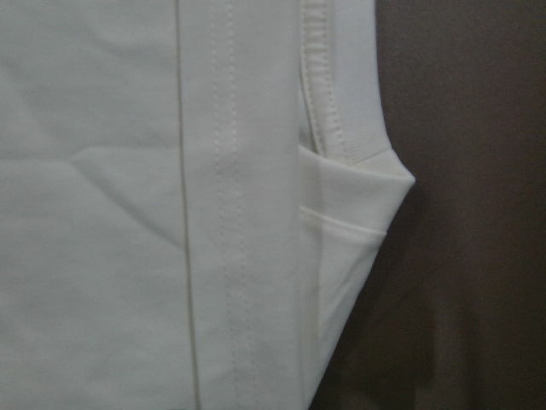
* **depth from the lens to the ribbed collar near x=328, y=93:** 14.4 centimeters
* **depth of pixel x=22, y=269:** 13.8 centimeters
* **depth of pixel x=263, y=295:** 14.6 centimeters
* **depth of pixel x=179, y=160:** 14.3 centimeters
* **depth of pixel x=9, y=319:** 13.8 centimeters
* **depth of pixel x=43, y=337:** 13.9 centimeters
